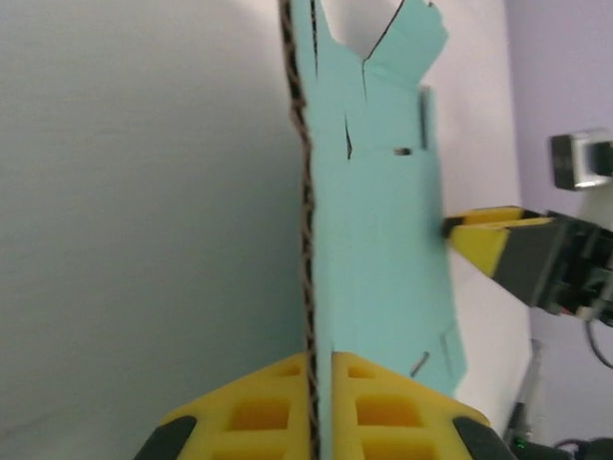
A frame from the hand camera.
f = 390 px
Order point (286, 369) and point (517, 83) by distance to the camera: which is closest? Return JSON. -> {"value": "point (286, 369)"}
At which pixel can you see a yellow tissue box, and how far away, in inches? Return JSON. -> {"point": null, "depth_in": null}
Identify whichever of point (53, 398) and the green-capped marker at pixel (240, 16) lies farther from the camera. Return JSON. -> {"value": null}
